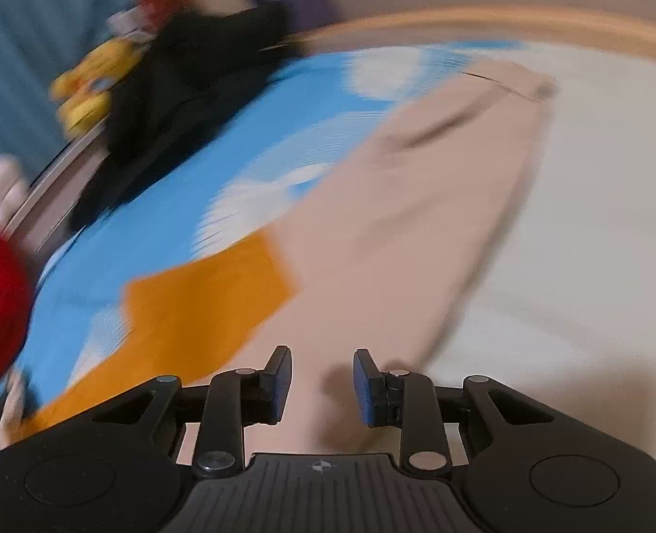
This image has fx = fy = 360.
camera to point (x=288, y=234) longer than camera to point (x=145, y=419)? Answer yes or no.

Yes

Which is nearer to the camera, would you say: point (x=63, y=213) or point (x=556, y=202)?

point (x=556, y=202)

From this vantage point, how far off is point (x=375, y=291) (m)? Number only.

0.238

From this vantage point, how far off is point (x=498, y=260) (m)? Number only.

0.215

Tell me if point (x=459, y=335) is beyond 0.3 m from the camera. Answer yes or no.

No

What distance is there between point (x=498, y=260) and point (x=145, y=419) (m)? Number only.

0.215

